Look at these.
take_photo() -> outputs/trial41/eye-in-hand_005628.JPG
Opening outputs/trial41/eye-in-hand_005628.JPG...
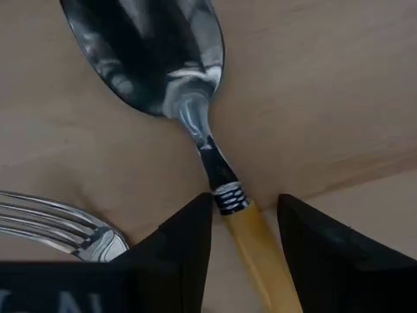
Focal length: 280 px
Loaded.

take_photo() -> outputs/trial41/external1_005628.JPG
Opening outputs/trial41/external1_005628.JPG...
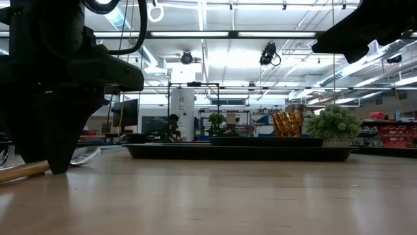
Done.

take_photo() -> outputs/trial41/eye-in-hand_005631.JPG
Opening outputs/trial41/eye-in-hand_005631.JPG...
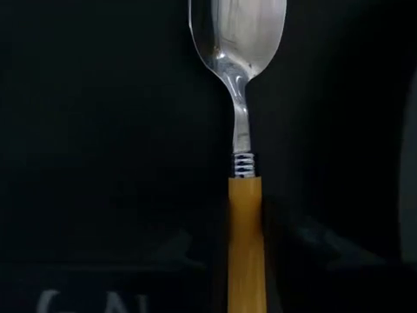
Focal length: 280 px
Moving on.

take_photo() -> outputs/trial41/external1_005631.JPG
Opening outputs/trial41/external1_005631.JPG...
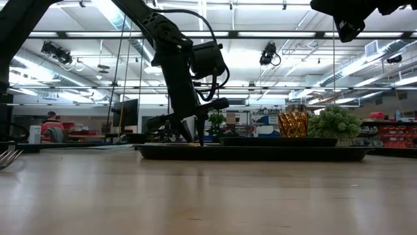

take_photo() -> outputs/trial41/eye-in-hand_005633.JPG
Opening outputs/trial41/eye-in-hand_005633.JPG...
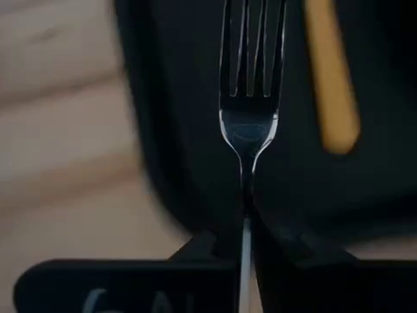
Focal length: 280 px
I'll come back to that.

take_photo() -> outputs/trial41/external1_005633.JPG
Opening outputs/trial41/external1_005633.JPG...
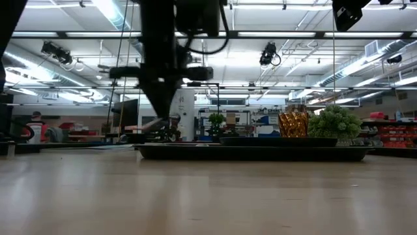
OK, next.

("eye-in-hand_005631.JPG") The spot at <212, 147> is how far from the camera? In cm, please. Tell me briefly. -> Close to 11 cm.
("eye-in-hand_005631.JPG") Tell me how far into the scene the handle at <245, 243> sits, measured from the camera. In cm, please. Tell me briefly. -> 10 cm or so.
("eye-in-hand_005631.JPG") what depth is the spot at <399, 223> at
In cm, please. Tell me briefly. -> Estimated at 13 cm.
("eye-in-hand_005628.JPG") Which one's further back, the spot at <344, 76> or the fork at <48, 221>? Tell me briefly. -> Looks like the fork at <48, 221>.
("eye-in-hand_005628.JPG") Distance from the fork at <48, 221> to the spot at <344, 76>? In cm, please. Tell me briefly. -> About 13 cm apart.
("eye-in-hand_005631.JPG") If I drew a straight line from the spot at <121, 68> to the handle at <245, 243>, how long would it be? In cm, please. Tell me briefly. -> ~8 cm
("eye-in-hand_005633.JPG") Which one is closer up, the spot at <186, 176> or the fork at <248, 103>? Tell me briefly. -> Looks like the fork at <248, 103>.
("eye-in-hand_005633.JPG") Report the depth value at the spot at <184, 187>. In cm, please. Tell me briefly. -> 18 cm, roughly.
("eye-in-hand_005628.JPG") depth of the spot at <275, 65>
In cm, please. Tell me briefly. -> Roughly 10 cm.
